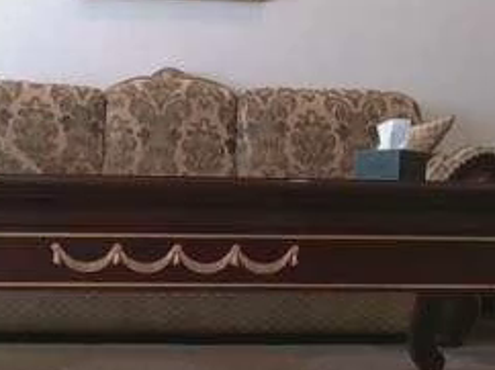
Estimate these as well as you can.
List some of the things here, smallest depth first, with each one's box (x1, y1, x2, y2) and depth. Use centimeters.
- tissue box: [354, 149, 430, 182]; 175.5 cm
- patterned cushion: [104, 70, 237, 176]; 318.2 cm
- patterned cushion: [237, 88, 421, 178]; 318.3 cm

